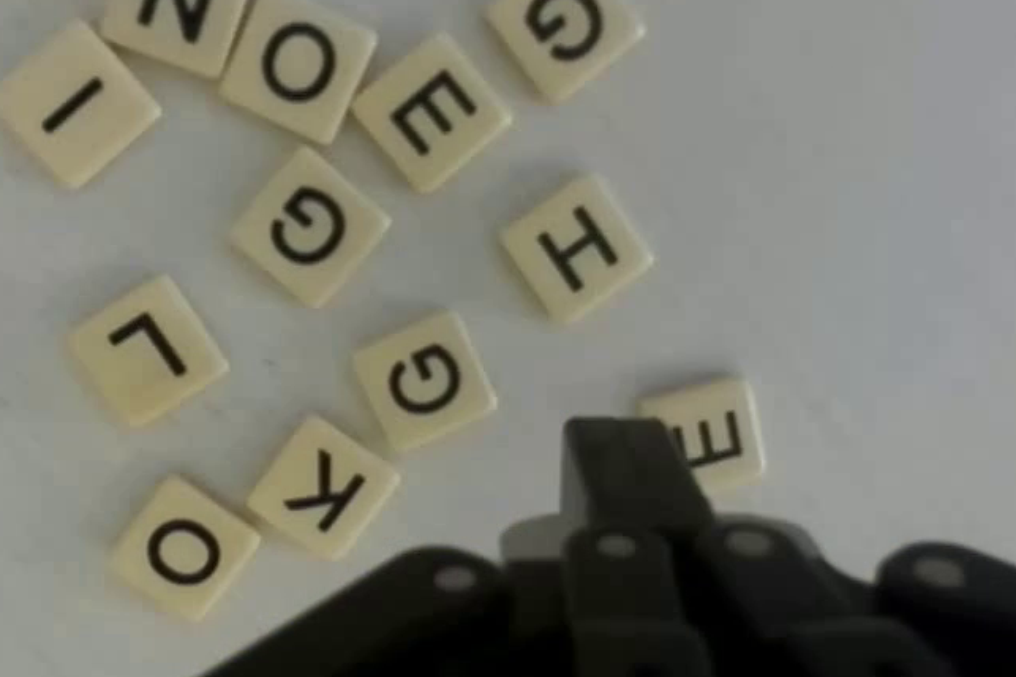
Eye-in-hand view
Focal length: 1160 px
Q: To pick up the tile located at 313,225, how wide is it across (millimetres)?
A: 19
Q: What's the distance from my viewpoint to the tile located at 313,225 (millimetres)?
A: 180
